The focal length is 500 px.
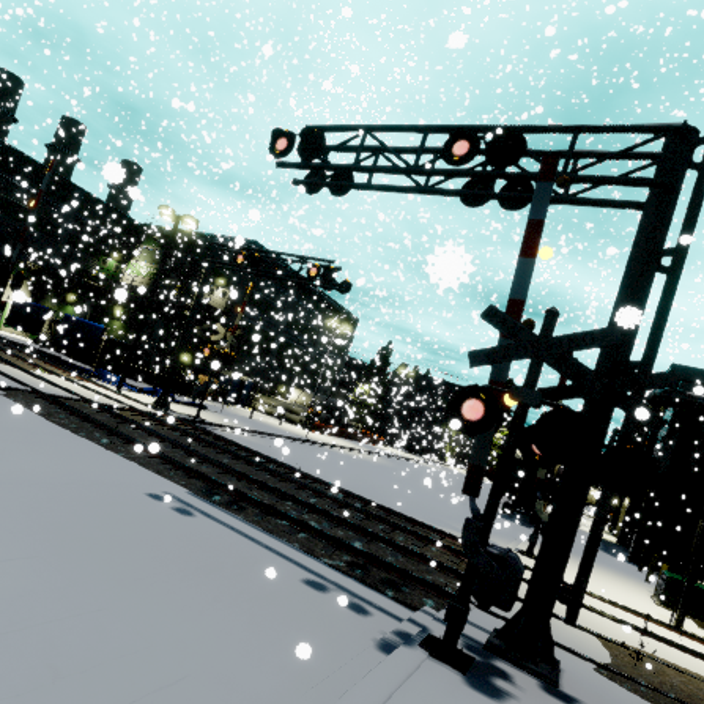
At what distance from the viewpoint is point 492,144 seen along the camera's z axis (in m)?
9.37

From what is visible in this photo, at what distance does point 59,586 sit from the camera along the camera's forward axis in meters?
5.58

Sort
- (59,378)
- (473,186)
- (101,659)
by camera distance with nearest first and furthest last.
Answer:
(101,659) → (473,186) → (59,378)

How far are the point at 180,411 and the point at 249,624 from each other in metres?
20.7

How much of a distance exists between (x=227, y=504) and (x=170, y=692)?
7.32 m

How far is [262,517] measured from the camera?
452 inches

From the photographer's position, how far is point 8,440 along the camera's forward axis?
35.3 ft

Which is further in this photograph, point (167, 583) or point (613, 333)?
point (613, 333)

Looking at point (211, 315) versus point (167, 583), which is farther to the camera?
point (211, 315)

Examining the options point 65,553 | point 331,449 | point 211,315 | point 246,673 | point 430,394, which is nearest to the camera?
point 246,673

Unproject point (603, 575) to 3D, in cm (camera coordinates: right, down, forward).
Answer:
(933, 846, 1960)

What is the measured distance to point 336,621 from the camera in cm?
748

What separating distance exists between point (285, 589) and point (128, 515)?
10.6 ft

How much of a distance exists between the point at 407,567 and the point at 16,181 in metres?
46.6

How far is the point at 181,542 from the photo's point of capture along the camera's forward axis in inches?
330

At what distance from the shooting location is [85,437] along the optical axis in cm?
1363

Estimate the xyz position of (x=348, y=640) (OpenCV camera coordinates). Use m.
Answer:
(-0.07, 4.11, 7.02)

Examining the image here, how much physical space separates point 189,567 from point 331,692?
3.11 meters

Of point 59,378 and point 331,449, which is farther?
point 331,449

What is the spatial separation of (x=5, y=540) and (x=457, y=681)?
243 inches

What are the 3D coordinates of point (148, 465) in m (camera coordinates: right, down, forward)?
(-5.45, 3.04, 12.83)

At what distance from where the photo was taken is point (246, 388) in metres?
46.6

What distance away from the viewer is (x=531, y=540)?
1785 cm
